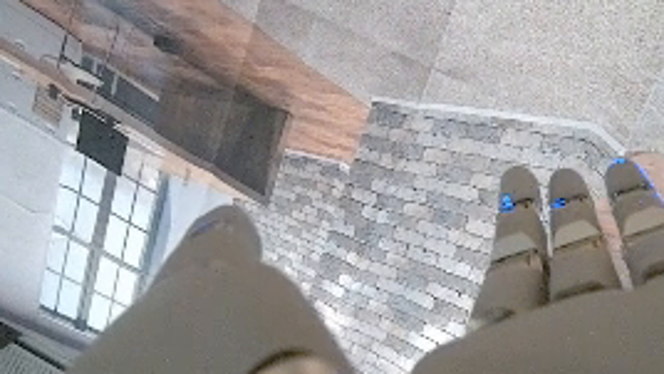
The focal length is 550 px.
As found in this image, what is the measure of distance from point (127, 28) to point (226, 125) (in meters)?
0.17

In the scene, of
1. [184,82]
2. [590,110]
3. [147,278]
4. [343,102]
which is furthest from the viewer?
[147,278]

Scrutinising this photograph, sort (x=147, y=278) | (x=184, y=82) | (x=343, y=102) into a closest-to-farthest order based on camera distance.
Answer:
(x=343, y=102) < (x=184, y=82) < (x=147, y=278)

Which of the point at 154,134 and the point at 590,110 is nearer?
the point at 590,110

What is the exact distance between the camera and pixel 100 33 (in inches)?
29.79

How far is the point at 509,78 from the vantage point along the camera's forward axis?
567 millimetres

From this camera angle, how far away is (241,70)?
0.69 m

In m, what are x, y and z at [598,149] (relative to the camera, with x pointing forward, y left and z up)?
(0.549, -0.288, 0.036)

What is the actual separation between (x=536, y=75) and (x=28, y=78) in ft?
2.20

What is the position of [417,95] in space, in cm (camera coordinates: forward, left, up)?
(61.3, -10.0, 9.6)

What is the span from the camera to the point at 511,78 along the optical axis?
0.57 m

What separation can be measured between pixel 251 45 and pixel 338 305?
318mm

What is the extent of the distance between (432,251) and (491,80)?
20.3 centimetres

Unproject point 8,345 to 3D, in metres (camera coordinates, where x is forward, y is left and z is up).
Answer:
(1.786, 0.889, -0.407)

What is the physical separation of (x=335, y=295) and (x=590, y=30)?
0.43m

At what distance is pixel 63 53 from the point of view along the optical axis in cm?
78.8

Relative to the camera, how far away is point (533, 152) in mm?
577

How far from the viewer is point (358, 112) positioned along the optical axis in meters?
0.65

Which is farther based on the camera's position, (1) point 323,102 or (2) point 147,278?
(2) point 147,278

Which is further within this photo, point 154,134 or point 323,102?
point 154,134

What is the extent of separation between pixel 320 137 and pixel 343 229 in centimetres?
10.9

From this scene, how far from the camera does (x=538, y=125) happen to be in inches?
22.31

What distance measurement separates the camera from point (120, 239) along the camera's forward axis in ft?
2.74
